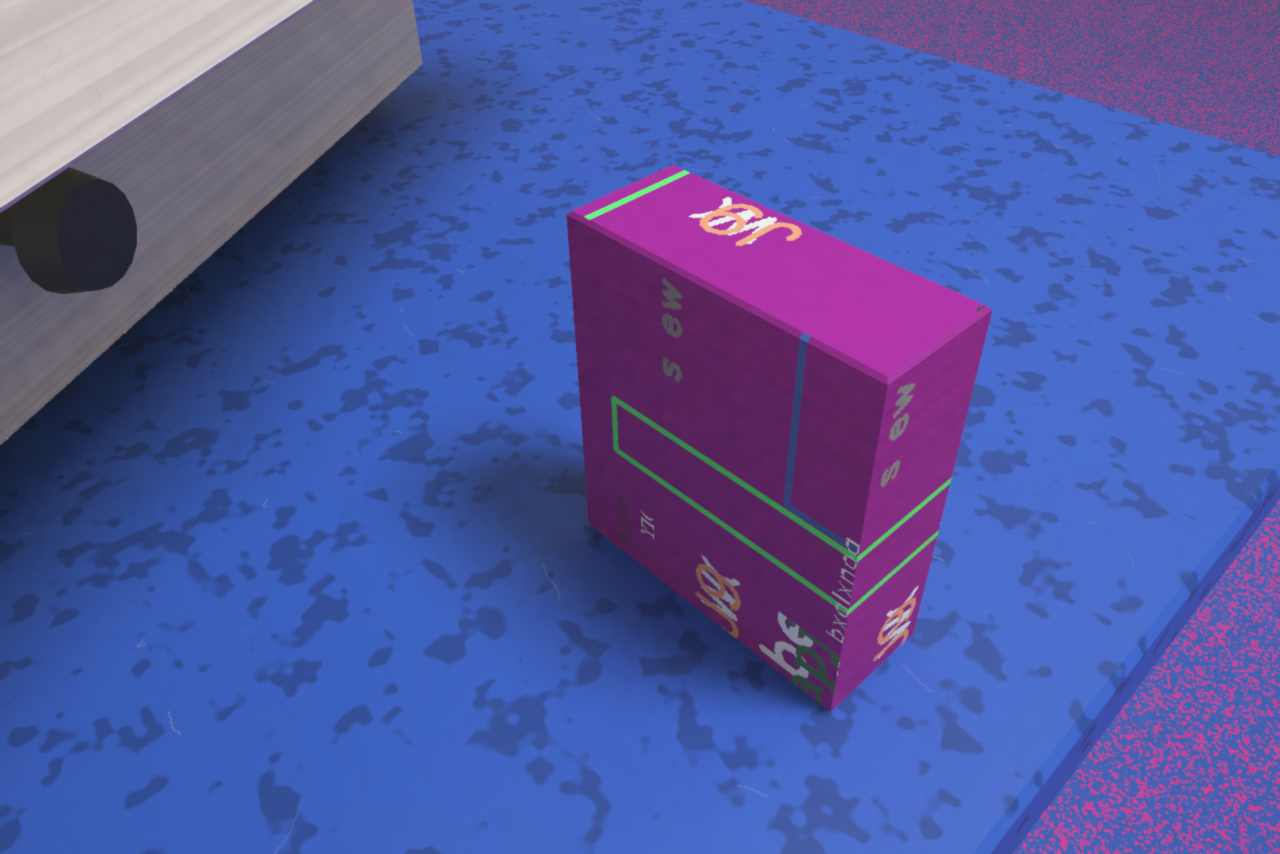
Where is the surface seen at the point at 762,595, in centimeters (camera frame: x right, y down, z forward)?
(2.3, 3.2, 19.6)

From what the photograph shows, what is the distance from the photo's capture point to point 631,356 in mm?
191

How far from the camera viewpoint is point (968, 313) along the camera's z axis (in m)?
0.157

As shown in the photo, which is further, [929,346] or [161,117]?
[161,117]

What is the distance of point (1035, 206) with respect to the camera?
0.348 m

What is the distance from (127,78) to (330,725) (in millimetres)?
127

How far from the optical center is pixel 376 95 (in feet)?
1.266

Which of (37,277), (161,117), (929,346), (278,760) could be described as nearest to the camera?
(929,346)

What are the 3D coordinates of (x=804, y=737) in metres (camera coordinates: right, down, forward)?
(0.031, 0.059, 0.194)

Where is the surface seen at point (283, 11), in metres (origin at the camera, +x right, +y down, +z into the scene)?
(-0.049, -0.057, 0.142)

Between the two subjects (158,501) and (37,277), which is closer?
(37,277)

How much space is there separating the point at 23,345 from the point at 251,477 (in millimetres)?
60

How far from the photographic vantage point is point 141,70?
0.384ft

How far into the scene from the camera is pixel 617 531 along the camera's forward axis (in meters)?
0.228

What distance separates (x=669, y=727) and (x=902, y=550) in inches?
2.20

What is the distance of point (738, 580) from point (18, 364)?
177 millimetres

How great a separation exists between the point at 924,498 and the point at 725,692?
5.7 centimetres

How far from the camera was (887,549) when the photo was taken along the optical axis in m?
0.177

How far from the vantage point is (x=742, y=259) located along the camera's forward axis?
17.1cm

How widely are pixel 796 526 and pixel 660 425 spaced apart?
34 mm

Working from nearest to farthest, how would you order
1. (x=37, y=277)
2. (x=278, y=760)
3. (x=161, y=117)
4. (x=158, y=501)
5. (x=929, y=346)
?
(x=929, y=346) → (x=278, y=760) → (x=37, y=277) → (x=158, y=501) → (x=161, y=117)

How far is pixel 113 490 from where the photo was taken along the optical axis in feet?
0.818
